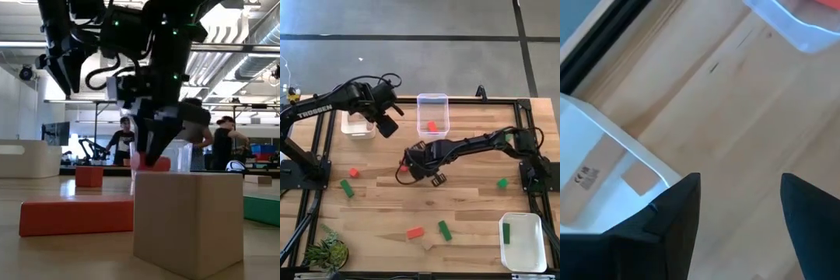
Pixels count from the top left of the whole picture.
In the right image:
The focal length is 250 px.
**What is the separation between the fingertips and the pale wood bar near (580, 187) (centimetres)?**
24.6 cm

